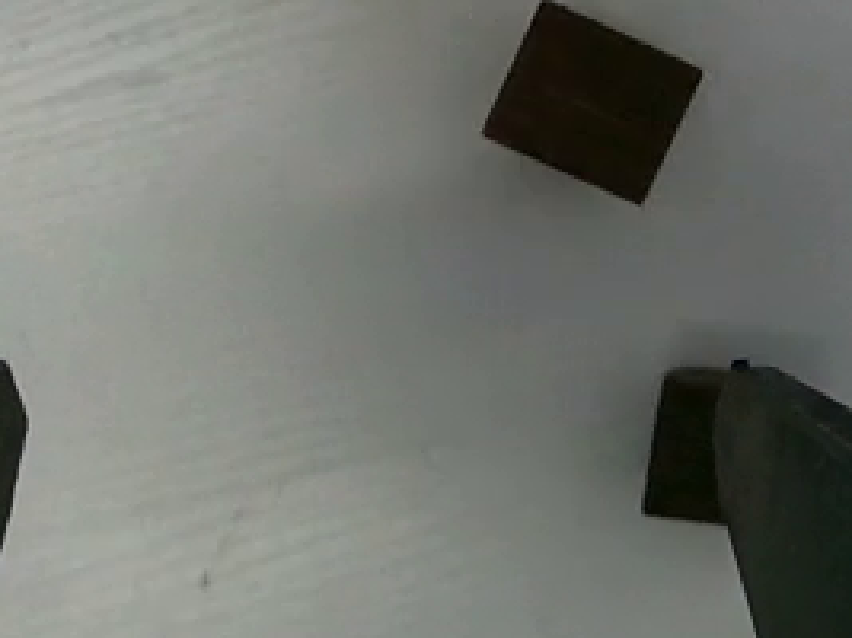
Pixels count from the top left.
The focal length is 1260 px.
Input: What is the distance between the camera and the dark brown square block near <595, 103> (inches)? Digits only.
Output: 10
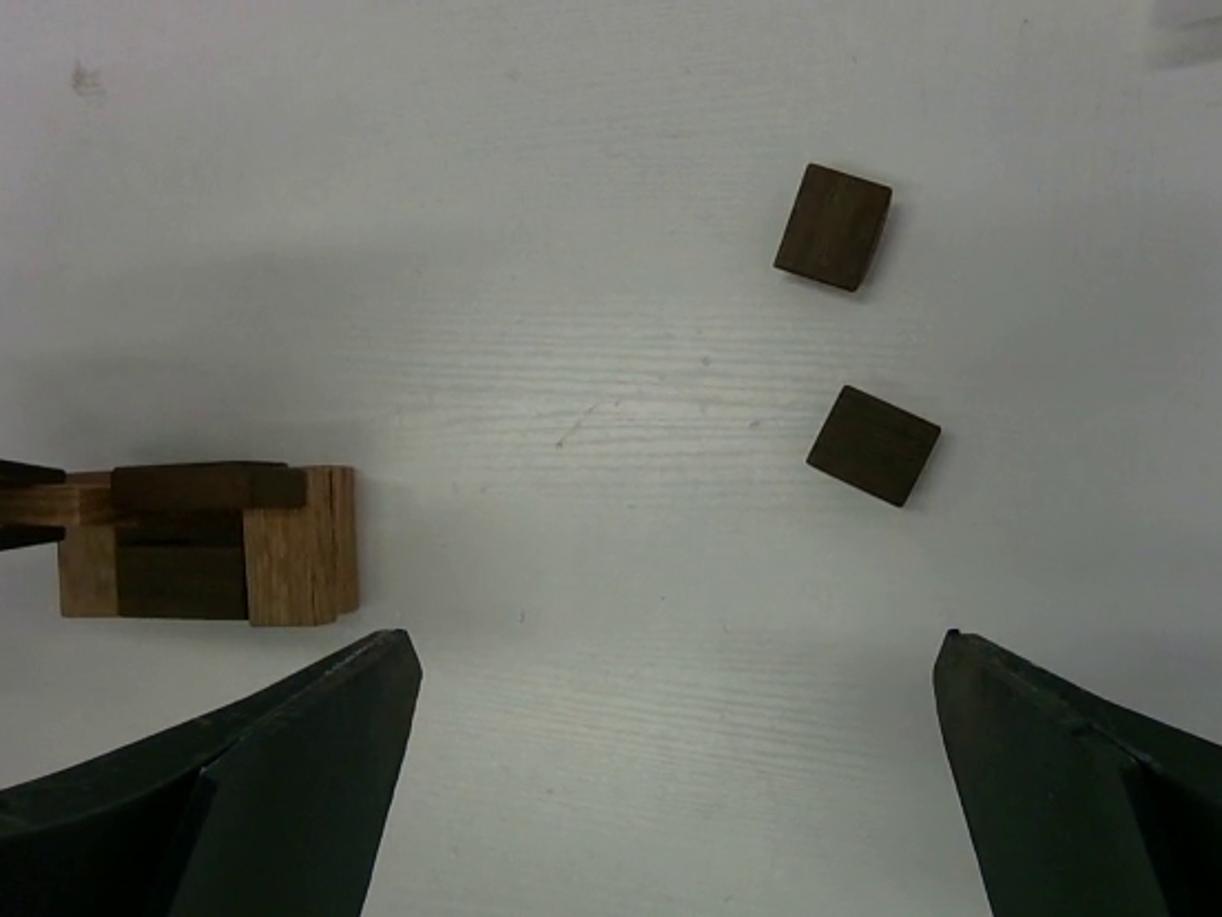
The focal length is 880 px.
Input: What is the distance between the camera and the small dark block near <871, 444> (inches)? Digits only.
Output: 11
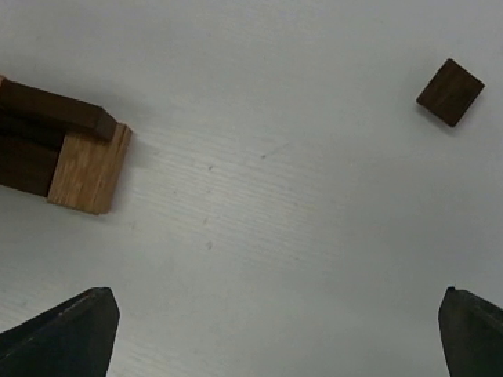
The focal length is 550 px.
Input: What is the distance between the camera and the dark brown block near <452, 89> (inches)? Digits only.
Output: 14
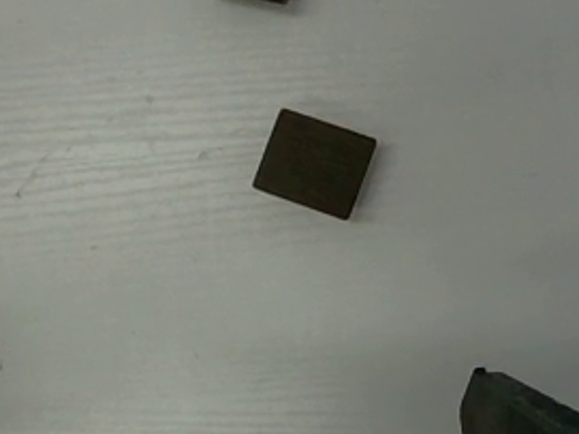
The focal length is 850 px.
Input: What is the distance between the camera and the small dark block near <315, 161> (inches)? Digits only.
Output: 11
